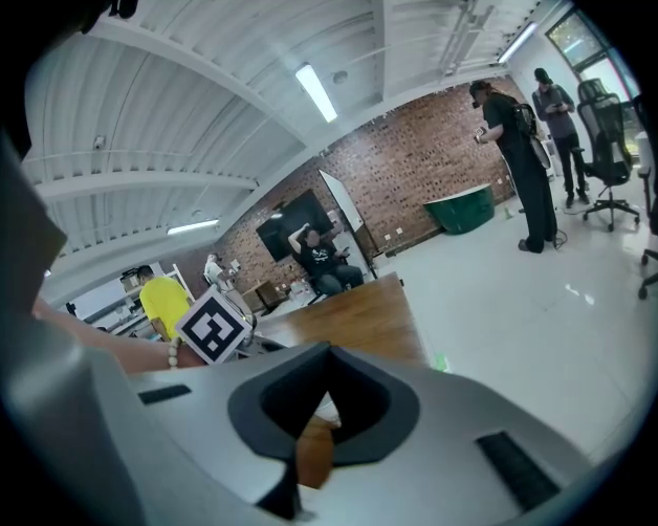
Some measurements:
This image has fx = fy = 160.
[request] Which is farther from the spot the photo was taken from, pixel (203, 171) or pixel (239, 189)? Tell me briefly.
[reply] Pixel (239, 189), by depth.
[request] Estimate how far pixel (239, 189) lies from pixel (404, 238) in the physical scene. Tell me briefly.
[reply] Looks like 3.79 m.
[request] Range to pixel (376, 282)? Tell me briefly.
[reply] About 0.58 m from the camera.
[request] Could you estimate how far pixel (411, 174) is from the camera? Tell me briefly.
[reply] I'd say 2.46 m.
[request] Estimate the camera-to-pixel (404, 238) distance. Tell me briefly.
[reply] 2.83 m or so.
